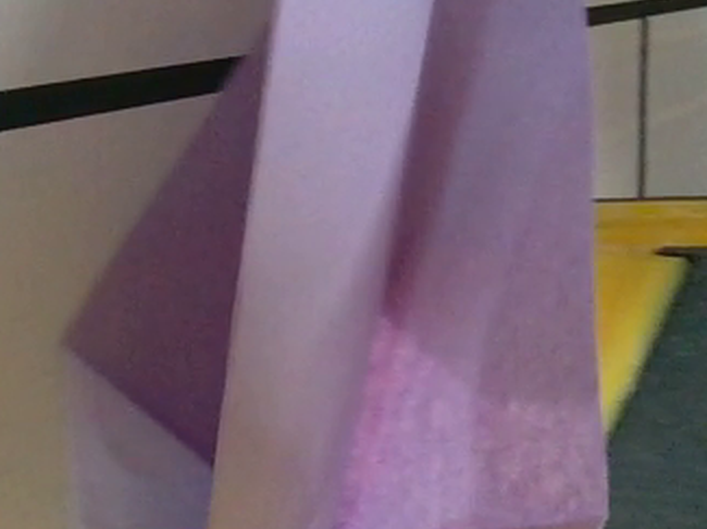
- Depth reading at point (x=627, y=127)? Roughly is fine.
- around 20 centimeters
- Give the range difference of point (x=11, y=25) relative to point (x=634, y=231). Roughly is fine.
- around -5 centimeters
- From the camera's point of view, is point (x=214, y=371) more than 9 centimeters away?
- yes
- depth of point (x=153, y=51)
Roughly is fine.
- around 10 centimeters
